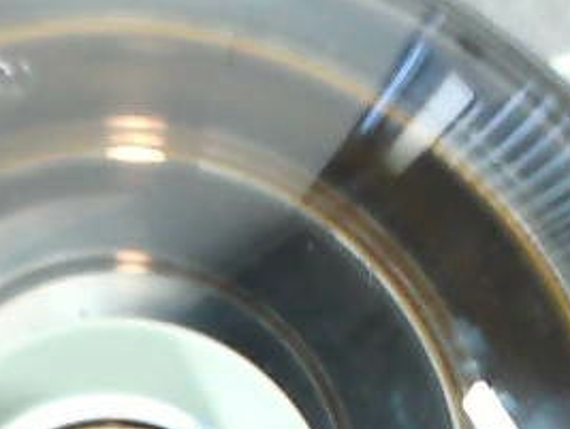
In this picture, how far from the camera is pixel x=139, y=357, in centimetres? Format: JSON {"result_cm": 13.8}
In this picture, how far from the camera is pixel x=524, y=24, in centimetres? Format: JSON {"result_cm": 36.6}
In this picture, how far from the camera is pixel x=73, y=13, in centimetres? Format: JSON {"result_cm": 19.7}
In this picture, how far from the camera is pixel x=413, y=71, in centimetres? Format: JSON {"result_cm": 20.7}
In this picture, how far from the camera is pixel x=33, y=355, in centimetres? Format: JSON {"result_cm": 13.7}
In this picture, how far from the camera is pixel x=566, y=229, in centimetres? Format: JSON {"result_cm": 20.7}
